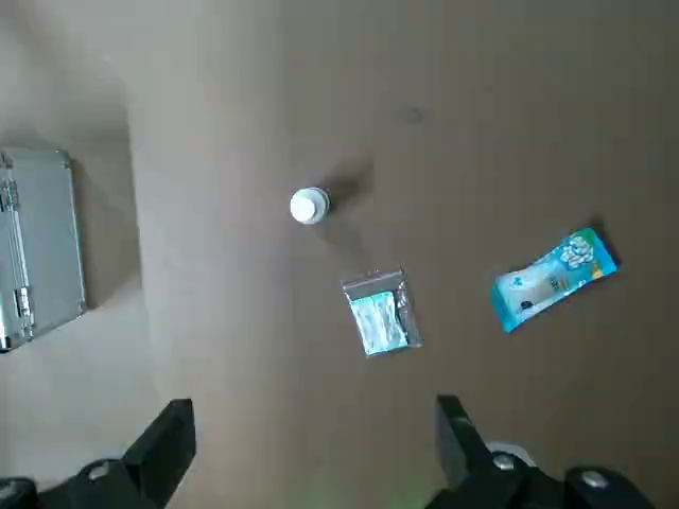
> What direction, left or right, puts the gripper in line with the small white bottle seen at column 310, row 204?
Left, I think.
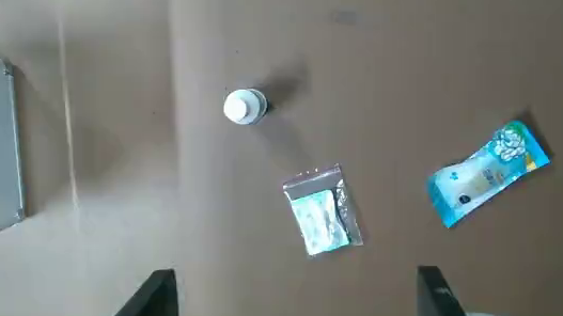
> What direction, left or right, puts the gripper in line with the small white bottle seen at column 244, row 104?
Left, I think.
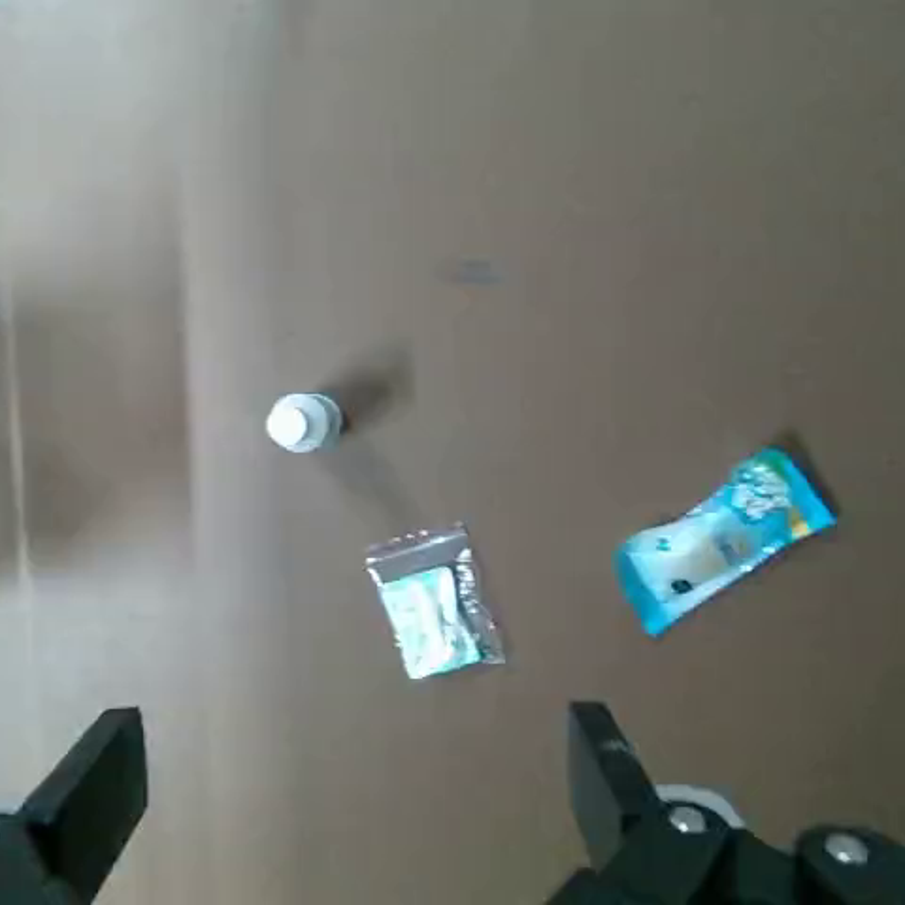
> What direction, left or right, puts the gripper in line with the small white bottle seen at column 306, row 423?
Left, I think.
